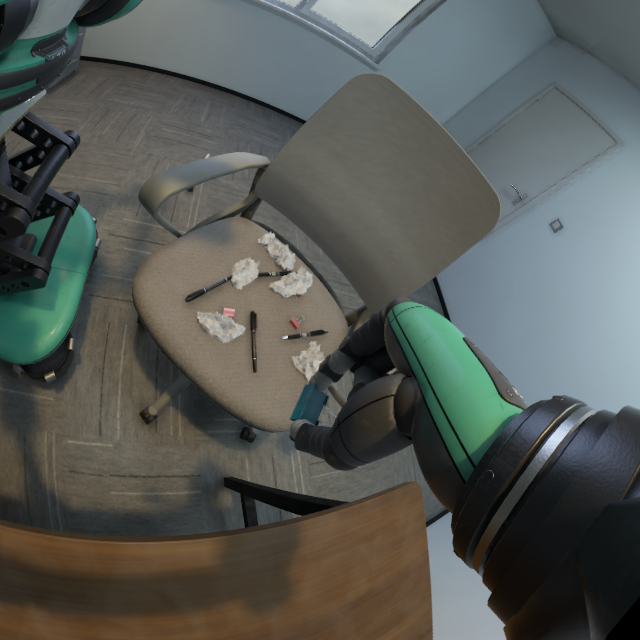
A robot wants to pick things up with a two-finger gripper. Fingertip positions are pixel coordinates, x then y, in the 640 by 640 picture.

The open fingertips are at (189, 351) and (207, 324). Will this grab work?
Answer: No

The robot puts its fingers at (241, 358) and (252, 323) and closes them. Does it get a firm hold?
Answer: No

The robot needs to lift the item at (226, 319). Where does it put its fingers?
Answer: [[202, 339], [232, 314]]

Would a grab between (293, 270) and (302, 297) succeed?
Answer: Yes

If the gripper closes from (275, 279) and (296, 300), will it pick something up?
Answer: Yes

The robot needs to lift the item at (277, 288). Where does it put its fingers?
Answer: [[293, 270], [302, 297]]

